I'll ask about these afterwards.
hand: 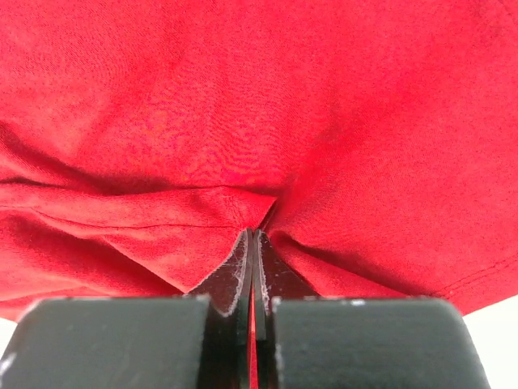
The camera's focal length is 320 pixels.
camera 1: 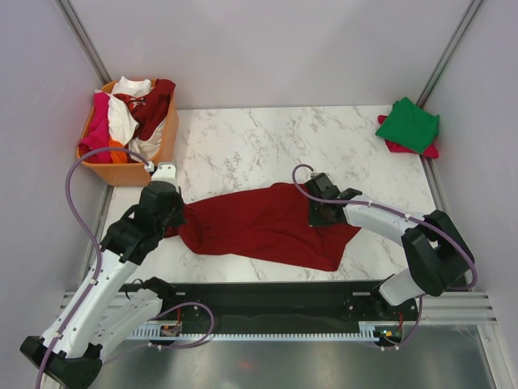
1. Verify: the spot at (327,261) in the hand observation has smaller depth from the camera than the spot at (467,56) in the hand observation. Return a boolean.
False
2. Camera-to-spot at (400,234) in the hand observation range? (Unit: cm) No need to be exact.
16
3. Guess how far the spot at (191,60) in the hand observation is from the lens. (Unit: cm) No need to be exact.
14
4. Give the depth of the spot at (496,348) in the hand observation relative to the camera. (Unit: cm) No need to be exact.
18
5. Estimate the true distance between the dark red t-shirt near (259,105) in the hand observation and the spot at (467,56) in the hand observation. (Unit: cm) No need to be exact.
8
